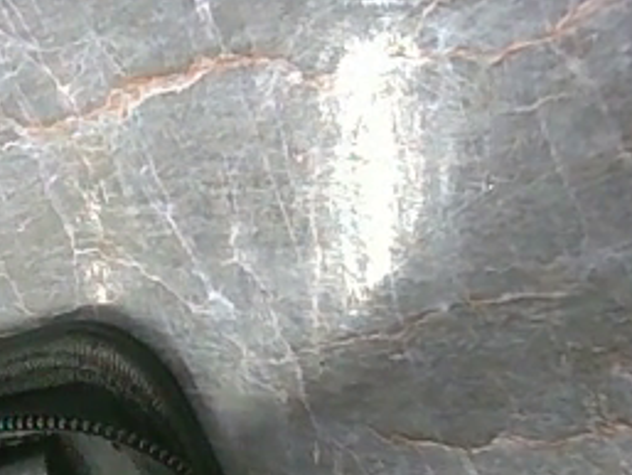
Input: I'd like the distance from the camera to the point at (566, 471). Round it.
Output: I'd estimate 13 centimetres.
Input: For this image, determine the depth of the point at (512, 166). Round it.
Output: About 12 centimetres from the camera.
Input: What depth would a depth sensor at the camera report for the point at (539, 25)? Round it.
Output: 11 centimetres from the camera.
